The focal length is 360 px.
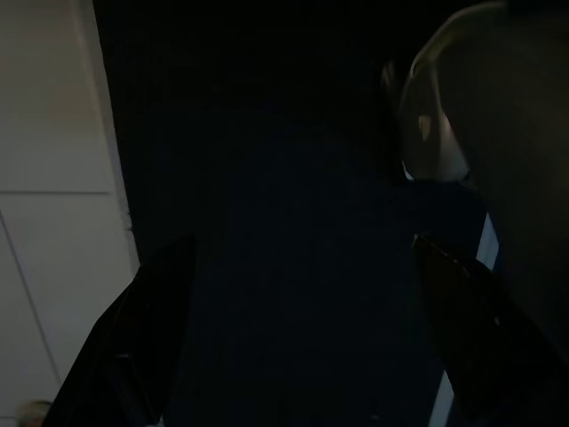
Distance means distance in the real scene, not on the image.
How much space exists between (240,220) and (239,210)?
16mm

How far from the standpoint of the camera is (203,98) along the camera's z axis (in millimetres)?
509

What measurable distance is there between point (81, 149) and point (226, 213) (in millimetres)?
235

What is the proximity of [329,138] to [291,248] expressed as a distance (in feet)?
0.599

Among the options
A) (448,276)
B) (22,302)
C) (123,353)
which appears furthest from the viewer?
(22,302)

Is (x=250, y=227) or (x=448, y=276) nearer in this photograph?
(x=448, y=276)

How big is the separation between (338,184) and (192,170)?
0.219m

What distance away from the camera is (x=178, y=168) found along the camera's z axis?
542mm

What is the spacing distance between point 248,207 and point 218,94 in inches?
6.68

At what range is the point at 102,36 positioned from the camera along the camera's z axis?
486mm

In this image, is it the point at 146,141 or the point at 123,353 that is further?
the point at 146,141

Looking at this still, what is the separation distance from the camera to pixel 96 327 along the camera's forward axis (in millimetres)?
71

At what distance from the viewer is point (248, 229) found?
1.865 feet

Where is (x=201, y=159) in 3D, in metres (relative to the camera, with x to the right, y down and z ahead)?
(-0.128, -0.072, 0.536)

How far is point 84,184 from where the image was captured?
0.556m

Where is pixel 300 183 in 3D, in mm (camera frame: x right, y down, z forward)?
(19, -37, 544)

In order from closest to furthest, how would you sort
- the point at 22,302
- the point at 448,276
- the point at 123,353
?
the point at 123,353 < the point at 448,276 < the point at 22,302

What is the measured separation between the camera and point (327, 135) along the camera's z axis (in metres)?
0.520

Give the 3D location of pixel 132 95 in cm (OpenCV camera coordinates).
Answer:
(-22.0, -15.9, 51.2)

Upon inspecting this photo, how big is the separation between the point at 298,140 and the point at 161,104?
0.202m

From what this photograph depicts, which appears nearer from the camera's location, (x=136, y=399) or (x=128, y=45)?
(x=136, y=399)

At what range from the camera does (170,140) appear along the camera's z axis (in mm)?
529

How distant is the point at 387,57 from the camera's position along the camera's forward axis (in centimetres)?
48.5
